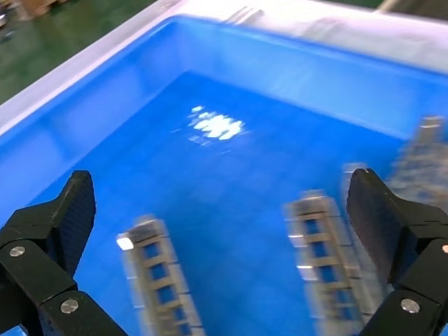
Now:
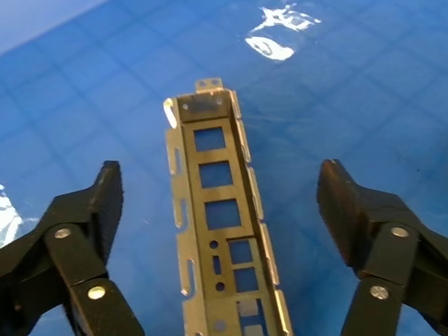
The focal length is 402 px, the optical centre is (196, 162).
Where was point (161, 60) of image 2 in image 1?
[112, 207]
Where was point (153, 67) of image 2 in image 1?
[107, 213]
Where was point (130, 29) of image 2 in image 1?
hidden
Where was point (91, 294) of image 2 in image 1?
on the gripper
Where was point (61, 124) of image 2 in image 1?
hidden
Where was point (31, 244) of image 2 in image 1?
on the gripper
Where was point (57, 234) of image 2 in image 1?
on the gripper
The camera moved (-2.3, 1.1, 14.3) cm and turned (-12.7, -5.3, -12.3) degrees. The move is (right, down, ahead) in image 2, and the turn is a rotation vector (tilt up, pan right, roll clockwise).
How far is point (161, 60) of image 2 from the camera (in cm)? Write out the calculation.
In image 1: (112, 207)
Lens distortion: small
Corrected for the turn = (112, 207) rotated by (12.7, 5.3, 12.3) degrees = (152, 103)
Shift in y = 103 - 60 = 43 px
Pixels from centre = 103 - 162 = -59 px
Depth = (focal length * move down - pixels from centre * move ahead) / shift = (402 * 1.1 - (-59) * 14.3) / 43 = (442.2 - (-843.7)) / 43 = 1285.9 / 43 = 29.9 cm
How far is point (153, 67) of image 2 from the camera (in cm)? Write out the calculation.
In image 1: (107, 213)
Lens distortion: small
Corrected for the turn = (107, 213) rotated by (12.7, 5.3, 12.3) degrees = (146, 108)
Shift in y = 108 - 67 = 41 px
Pixels from centre = 108 - 162 = -54 px
Depth = (focal length * move down - pixels from centre * move ahead) / shift = (402 * 1.1 - (-54) * 14.3) / 41 = (442.2 - (-772.2)) / 41 = 1214.4 / 41 = 29.6 cm
